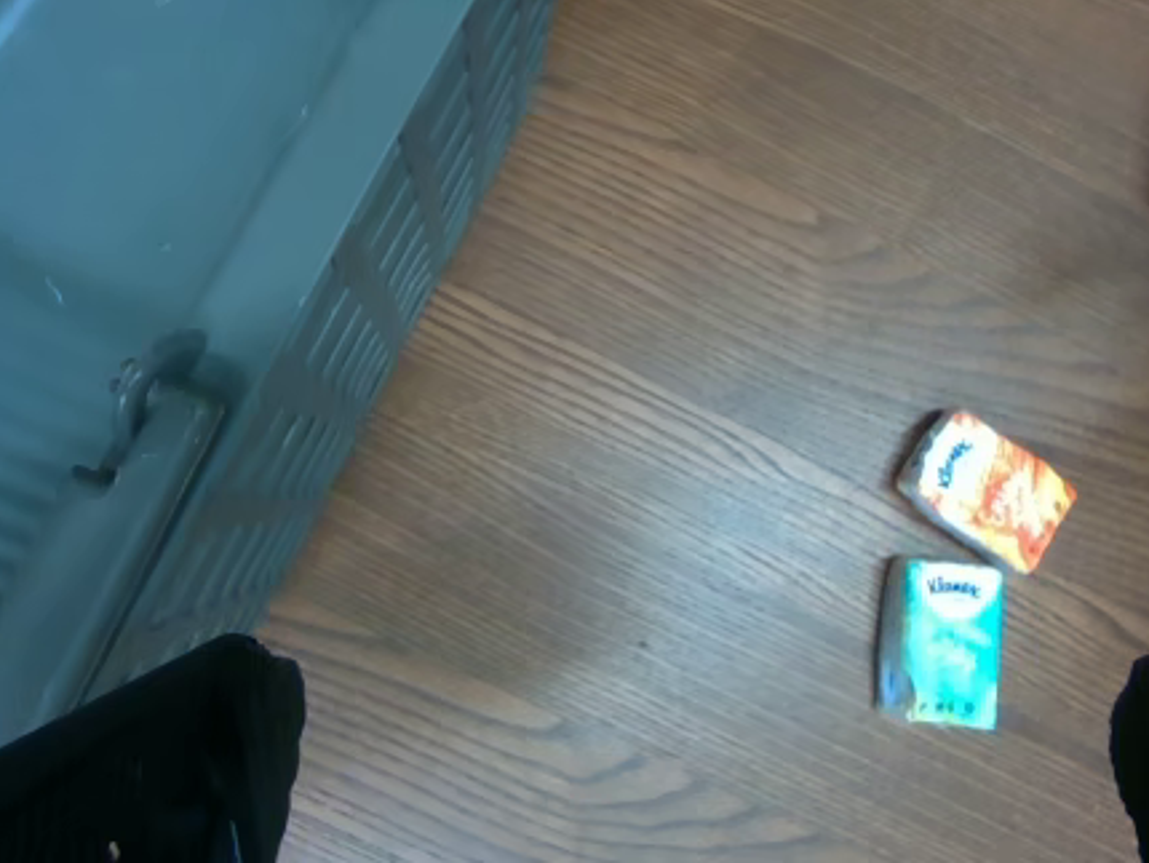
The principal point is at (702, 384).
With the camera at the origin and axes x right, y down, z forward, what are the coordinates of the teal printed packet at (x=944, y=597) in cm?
[11.5, 10.1, 41.2]

